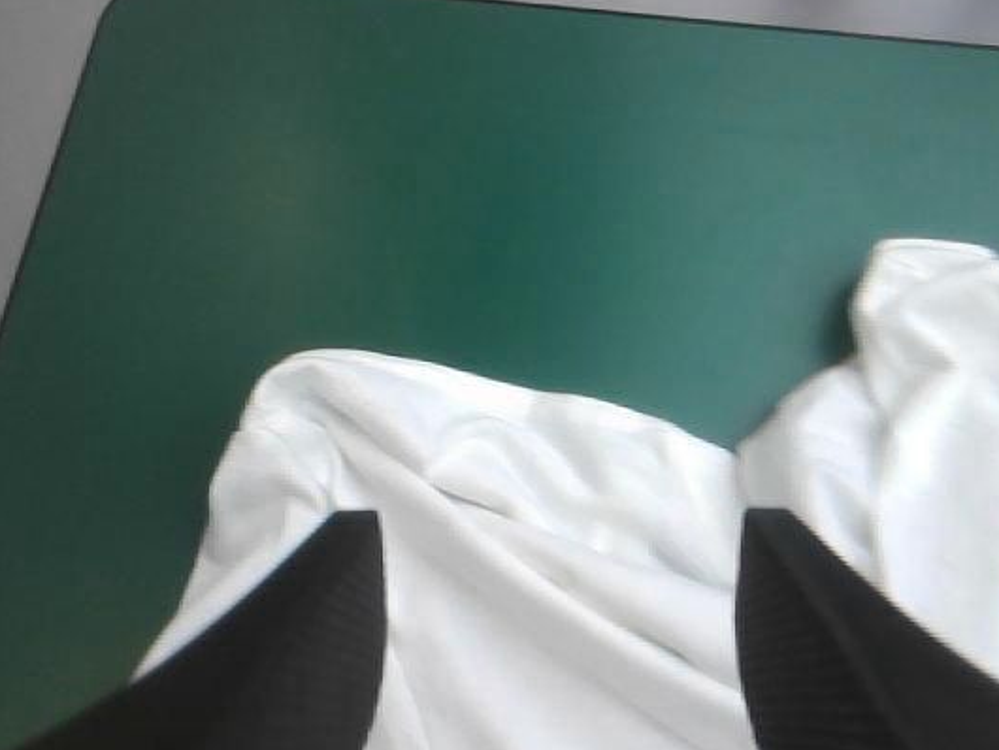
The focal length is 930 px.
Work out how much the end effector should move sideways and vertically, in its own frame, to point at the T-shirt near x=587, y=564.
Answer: 0.9 cm to the right; 11.8 cm down
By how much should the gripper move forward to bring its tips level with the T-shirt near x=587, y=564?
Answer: Approx. 17.1 cm
